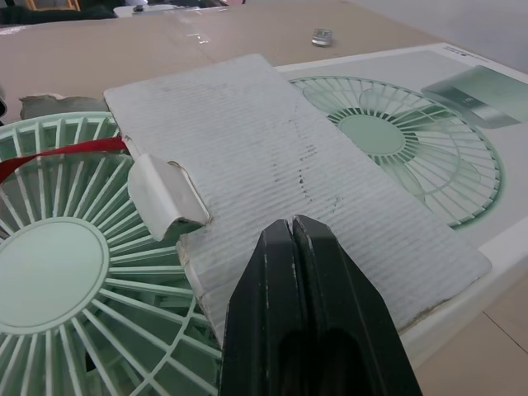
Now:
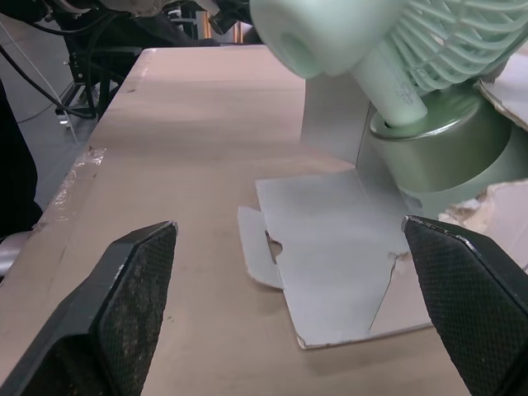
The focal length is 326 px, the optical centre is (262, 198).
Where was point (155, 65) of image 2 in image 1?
out of view
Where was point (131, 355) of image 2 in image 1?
on the gripper
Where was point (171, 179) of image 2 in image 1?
out of view
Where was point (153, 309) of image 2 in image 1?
on the gripper
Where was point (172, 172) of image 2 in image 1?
out of view
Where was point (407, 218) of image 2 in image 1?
on the gripper
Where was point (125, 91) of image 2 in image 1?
out of view
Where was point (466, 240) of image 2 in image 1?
on the gripper
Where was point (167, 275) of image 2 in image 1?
on the gripper
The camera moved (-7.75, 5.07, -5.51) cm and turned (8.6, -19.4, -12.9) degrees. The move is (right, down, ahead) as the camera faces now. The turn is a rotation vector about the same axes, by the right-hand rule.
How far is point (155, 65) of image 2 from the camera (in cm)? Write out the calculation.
Same point in image 1: out of view, so can't triangulate
Depth ~ 52.0 cm
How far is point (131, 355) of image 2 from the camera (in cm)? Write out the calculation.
Same point in image 1: it moves with the camera, so can't triangulate
Depth ~ 6.6 cm
